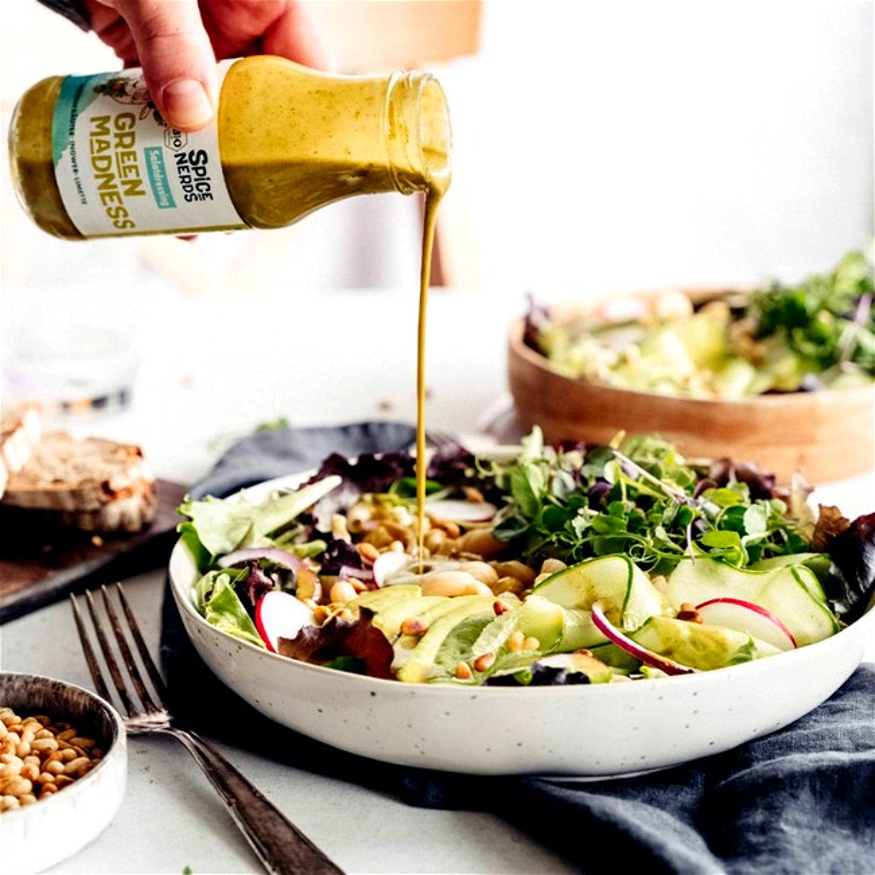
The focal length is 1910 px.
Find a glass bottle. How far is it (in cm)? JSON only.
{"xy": [228, 160], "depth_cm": 71.4}
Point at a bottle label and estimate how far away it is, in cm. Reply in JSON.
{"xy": [133, 162], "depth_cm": 71.7}
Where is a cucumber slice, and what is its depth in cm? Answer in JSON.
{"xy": [761, 591], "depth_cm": 67.2}
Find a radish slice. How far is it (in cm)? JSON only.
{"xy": [747, 621], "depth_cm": 65.8}
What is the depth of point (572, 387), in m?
0.948
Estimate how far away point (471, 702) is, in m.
0.606
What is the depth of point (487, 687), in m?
0.612
